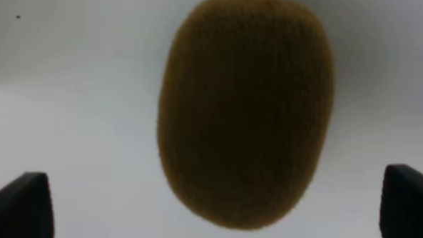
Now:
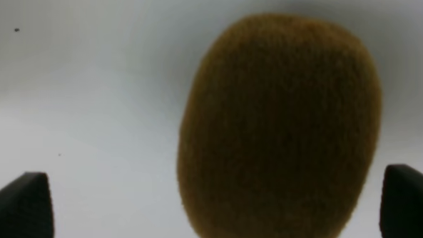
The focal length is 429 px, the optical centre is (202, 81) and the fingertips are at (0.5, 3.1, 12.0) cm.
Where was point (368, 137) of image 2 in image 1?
[319, 98]
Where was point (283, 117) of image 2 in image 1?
[242, 80]
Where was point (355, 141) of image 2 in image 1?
[304, 100]
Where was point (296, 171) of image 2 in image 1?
[255, 129]
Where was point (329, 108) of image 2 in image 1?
[279, 70]
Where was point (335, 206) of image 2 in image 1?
[292, 162]
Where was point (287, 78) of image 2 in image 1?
[245, 44]
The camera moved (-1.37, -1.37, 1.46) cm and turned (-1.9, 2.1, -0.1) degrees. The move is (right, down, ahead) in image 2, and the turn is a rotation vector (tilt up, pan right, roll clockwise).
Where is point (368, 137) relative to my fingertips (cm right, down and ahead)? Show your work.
Match in image 1: (319, 98)
Lens distortion: small
With the camera's turn undone = (319, 98) rotated by (1.9, -2.1, 0.1) degrees = (302, 84)
Parallax in x = 302 - 368 = -66 px
Pixels from centre = 302 - 202 = 100 px
Depth = (focal length * move right - pixels from centre * move ahead) / parallax = (429 * (-1.37) - 100 * 1.46) / (-66) = (-587.73 - 146) / (-66) = -733.73 / (-66) = 11.1 cm
Right of the camera = (x - centre x) * depth / focal length = (368 - 202) * 11.1 / 429 = 4.3 cm
Down from the camera = (y - centre y) * depth / focal length = (137 - 81) * 11.1 / 429 = 1.4 cm
Offset = (right, down, depth) - fingertips = (4.3, 1.4, 11.1) - (0.5, 3.1, 12.0) = (3.8, -1.7, -0.9) cm
Would closing now pinch that exact spot? no
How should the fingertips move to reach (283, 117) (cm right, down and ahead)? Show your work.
Match in image 1: (242, 80)
Lens distortion: small
With the camera's turn undone = (242, 80) rotated by (1.9, -2.1, 0.1) degrees = (226, 66)
Parallax in x = 226 - 283 = -57 px
Pixels from centre = 226 - 202 = 24 px
Depth = (focal length * move right - pixels from centre * move ahead) / parallax = (429 * (-1.37) - 24 * 1.46) / (-57) = (-587.73 - 35.04) / (-57) = -622.77 / (-57) = 10.9 cm
Right of the camera = (x - centre x) * depth / focal length = (283 - 202) * 10.9 / 429 = 2.1 cm
Down from the camera = (y - centre y) * depth / focal length = (117 - 81) * 10.9 / 429 = 0.9 cm
Offset = (right, down, depth) - fingertips = (2.1, 0.9, 10.9) - (0.5, 3.1, 12.0) = (1.6, -2.2, -1.1) cm
Would closing now pinch that exact spot? no
